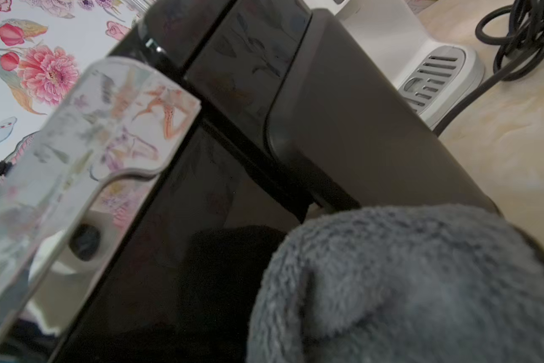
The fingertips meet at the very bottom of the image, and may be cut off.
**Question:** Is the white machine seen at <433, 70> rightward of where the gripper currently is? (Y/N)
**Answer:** Y

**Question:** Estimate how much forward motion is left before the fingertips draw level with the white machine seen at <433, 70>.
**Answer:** 27.9 centimeters

